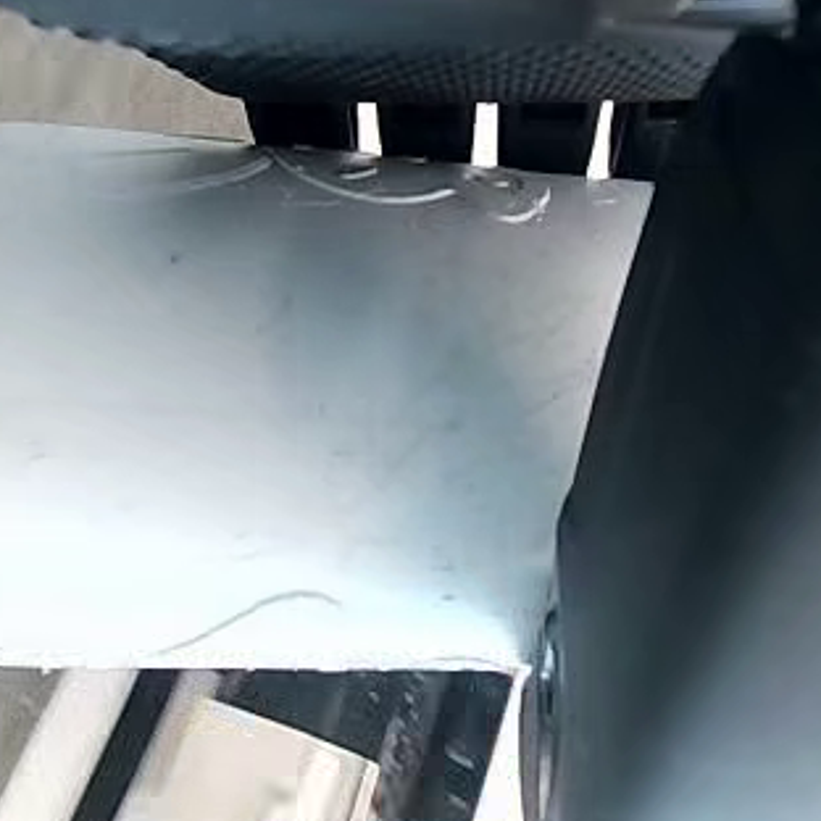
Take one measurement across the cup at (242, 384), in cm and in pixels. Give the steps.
Actual span ≈ 6.2 cm
Opposite edges: (238, 667), (247, 149)
Apparent span = √((247 - 238)² + (667 - 149)²) = 518 px
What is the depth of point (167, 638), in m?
0.090
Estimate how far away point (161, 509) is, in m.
0.083
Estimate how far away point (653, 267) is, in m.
0.061
